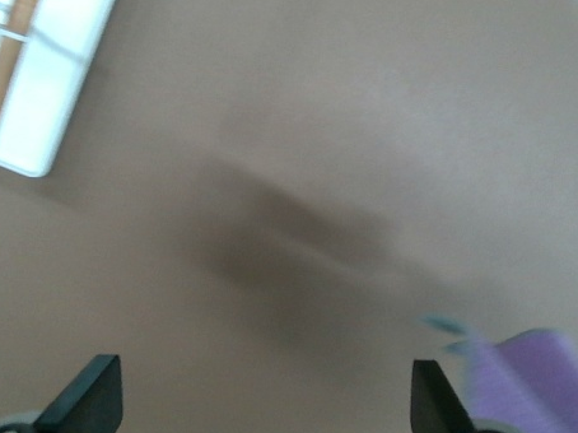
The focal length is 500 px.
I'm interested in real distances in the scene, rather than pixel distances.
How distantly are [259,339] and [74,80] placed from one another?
297 millimetres

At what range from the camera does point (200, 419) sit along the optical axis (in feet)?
1.75

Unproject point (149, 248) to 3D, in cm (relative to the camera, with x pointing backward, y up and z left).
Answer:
(-45.9, -3.0, 12.9)

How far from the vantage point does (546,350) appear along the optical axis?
34.2 cm

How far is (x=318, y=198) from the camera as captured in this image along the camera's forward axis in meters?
0.47

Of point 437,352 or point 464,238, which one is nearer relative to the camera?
point 464,238

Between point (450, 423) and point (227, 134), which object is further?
point (227, 134)

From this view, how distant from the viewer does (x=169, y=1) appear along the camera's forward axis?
1.273 feet

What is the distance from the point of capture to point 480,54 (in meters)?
0.44

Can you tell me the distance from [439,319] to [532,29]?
30.0 centimetres

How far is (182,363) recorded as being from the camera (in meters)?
0.51

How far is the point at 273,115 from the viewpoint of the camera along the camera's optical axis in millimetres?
432

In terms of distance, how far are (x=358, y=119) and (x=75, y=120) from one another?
24.3 centimetres

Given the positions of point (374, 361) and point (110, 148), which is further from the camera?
point (374, 361)

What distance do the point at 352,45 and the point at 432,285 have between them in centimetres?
25.7

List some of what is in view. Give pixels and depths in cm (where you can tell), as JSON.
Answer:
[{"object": "towel", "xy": [562, 392]}, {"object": "rack", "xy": [79, 28], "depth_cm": 38.2}]

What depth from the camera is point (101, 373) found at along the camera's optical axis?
0.14 m

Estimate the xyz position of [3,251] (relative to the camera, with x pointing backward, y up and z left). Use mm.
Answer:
(-441, -31, 253)
